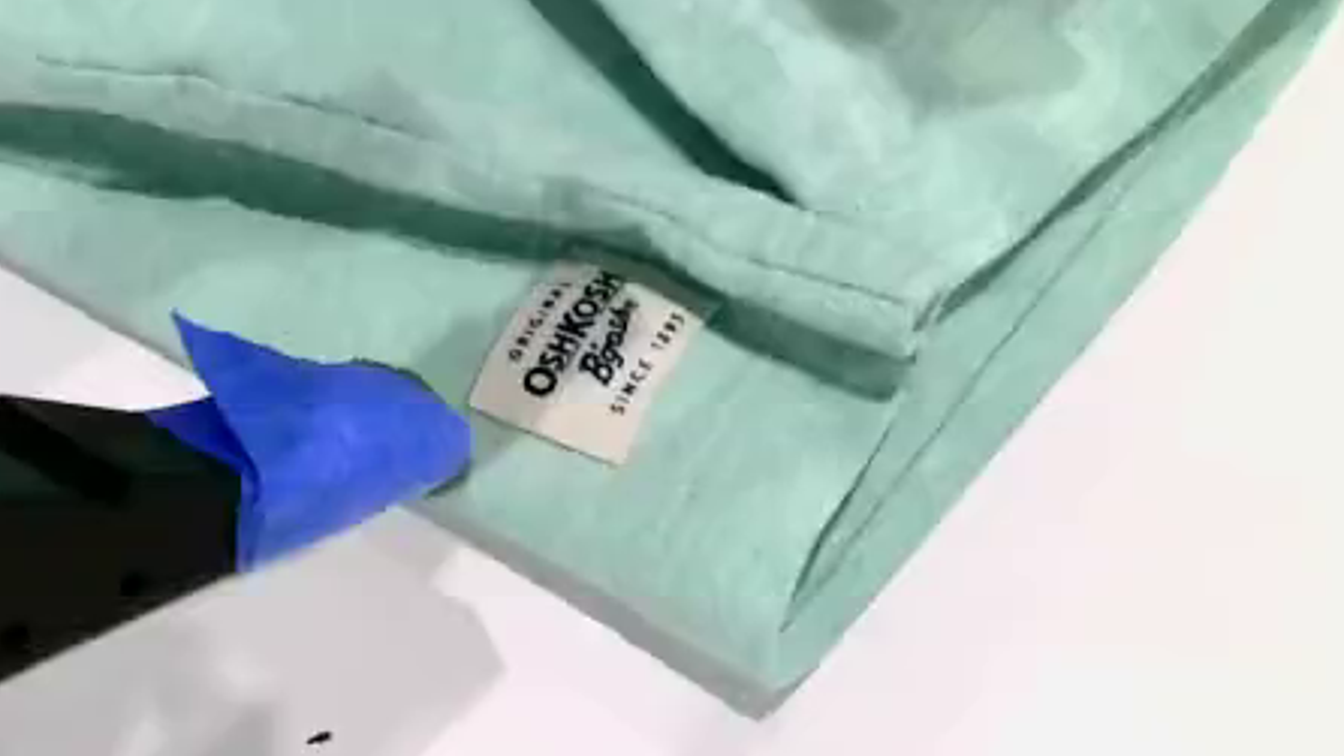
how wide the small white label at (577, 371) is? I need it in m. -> 0.019 metres wide.
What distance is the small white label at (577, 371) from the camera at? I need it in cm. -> Close to 14.9 centimetres.
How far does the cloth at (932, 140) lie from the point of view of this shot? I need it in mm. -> That's 147 millimetres.
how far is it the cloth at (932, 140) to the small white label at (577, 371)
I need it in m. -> Around 0.049 metres, point to point.
